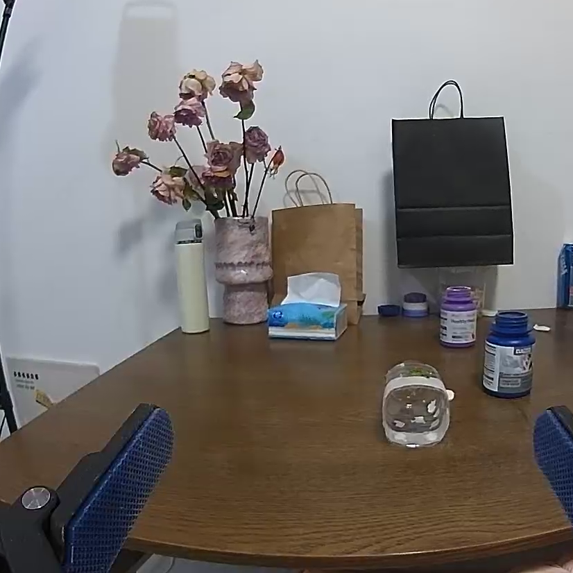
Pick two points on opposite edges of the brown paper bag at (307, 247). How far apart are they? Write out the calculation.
True size ≈ 20.8 cm
Endpoints: (272, 247), (362, 247)
Size in the image = 362 − 272 = 90 px
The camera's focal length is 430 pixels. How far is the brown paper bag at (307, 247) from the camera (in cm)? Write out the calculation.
Distance from the camera = focal length × true size / size in the image = 430 × 20.8 / 90 = 99.4 cm
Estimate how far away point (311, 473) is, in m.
0.340
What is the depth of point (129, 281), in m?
1.023
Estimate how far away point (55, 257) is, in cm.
101.4
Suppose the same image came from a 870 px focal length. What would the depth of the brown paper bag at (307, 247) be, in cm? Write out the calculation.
Distance from the camera = focal length × true size / size in the image = 870 × 20.8 / 90 = 201.1 cm
